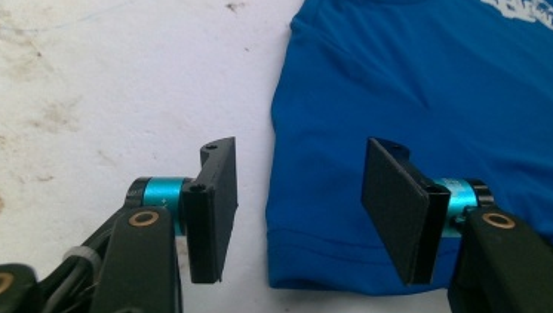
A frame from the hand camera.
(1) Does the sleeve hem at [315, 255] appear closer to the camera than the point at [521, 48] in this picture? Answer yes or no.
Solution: yes
